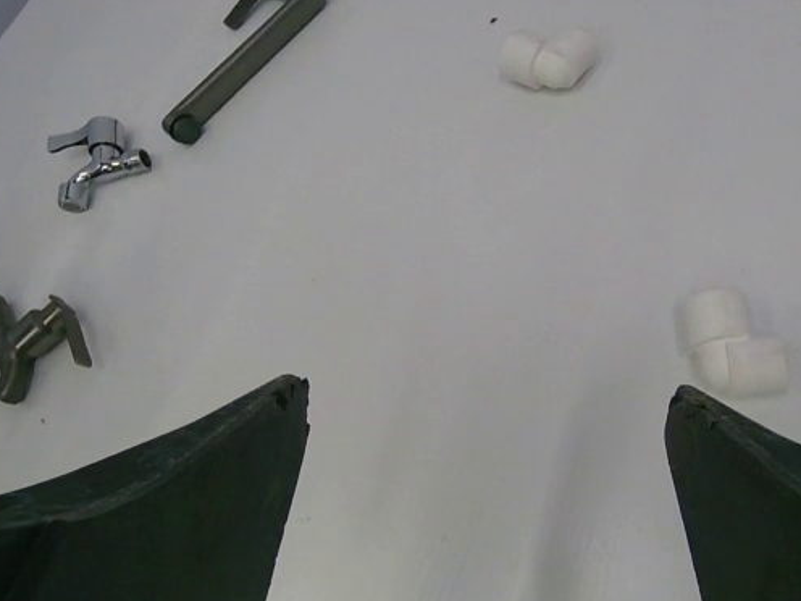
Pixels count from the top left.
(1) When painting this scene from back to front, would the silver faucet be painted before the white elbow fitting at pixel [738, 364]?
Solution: yes
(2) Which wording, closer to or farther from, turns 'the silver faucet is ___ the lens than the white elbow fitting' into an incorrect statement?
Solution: closer to
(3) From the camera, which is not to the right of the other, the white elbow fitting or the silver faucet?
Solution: the silver faucet
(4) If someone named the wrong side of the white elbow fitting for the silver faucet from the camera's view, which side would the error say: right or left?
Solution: right
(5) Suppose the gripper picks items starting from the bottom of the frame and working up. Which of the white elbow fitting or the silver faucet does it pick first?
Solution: the white elbow fitting
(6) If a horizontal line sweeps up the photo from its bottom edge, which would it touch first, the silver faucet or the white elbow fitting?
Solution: the white elbow fitting
